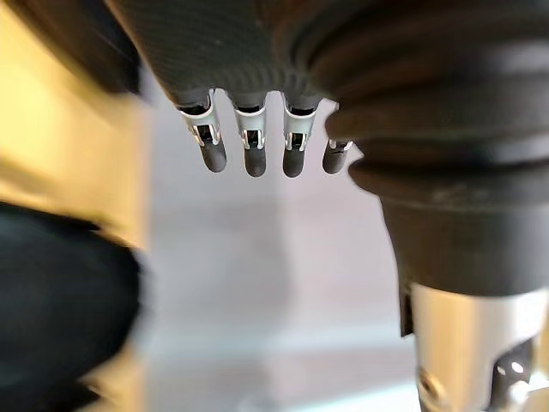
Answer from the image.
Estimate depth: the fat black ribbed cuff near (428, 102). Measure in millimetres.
Roughly 44 mm.
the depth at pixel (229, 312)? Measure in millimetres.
Roughly 635 mm.
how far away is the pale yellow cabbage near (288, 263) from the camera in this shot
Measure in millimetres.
Not in view.
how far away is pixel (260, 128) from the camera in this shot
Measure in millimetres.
Roughly 171 mm.
